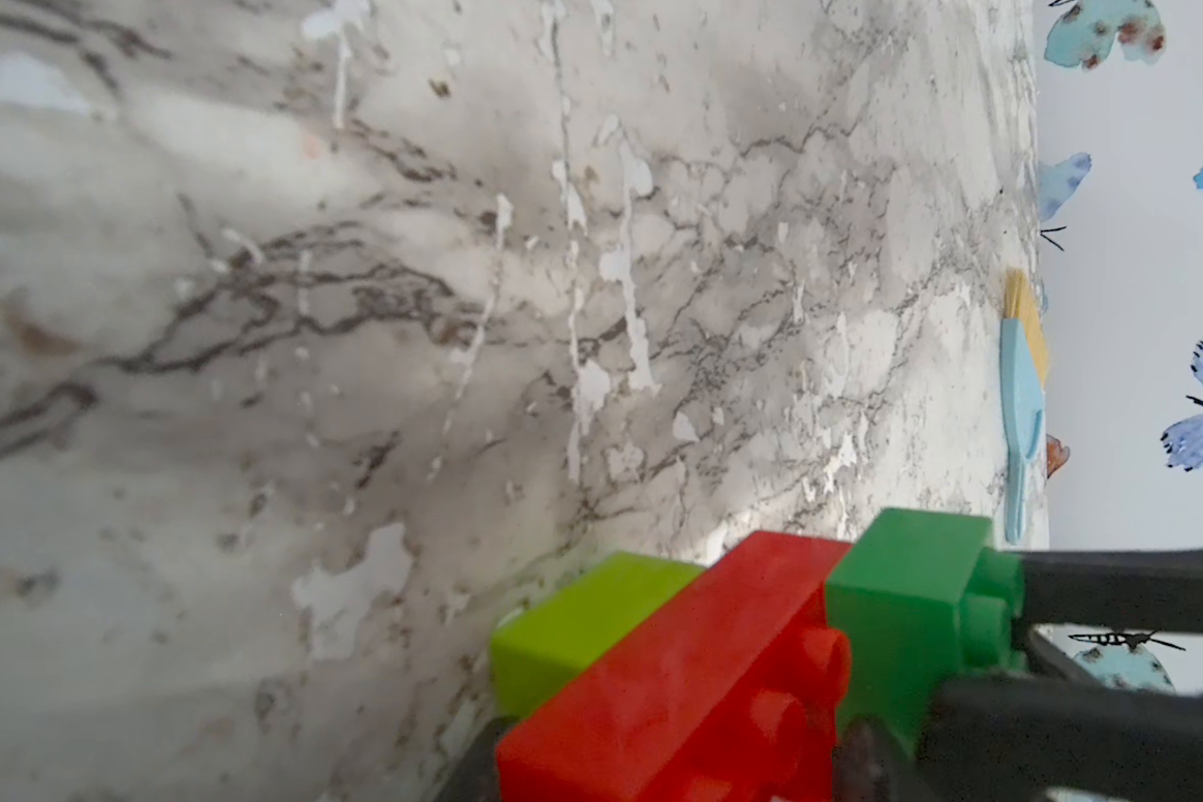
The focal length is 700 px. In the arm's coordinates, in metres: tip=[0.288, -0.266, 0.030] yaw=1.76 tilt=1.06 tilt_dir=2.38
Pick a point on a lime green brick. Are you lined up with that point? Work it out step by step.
Lime green brick: at (579, 634)
Going straight down, the gripper lands at: (561, 710)
Error right in the image ≈ -0.013 m, after correcting for the viewing angle (in raw pixels, the point is right of the landing spot)
Error up in the image ≈ 0.017 m
Image right, in the arm's axes = (cos(yaw), sin(yaw)) = (cos(1.76), sin(1.76)) = (-0.188, 0.982)
Image up, in the arm's axes = (-sin(yaw), cos(yaw)) = (-0.982, -0.188)
Move = error right · image right + error up · image up = -0.013 · (-0.188, 0.982) + 0.017 · (-0.982, -0.188) = (-0.014, -0.016) m
New position = tip + move = (0.288, -0.266) + (-0.014, -0.016) = (0.274, -0.282) m
Distance to move = √((-0.014)² + (-0.016)²) = 0.021 m
Lined up (within 0.02 m)? 0.021 ≥ 0.02, so no
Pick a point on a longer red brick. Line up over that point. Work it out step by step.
Longer red brick: at (675, 719)
Going straight down, the gripper lands at: (561, 710)
Error right in the image ≈ -0.021 m, after correcting for the viewing angle (in raw pixels, the point is right of the landing spot)
Error up in the image ≈ 0.014 m
Image right, in the arm's axes = (cos(yaw), sin(yaw)) = (cos(1.76), sin(1.76)) = (-0.188, 0.982)
Image up, in the arm's axes = (-sin(yaw), cos(yaw)) = (-0.982, -0.188)
Move = error right · image right + error up · image up = -0.021 · (-0.188, 0.982) + 0.014 · (-0.982, -0.188) = (-0.010, -0.023) m
New position = tip + move = (0.288, -0.266) + (-0.010, -0.023) = (0.278, -0.289) m
Distance to move = √((-0.010)² + (-0.023)²) = 0.025 m
Lined up to begin with (within 0.02 m)? 0.025 ≥ 0.02, so no
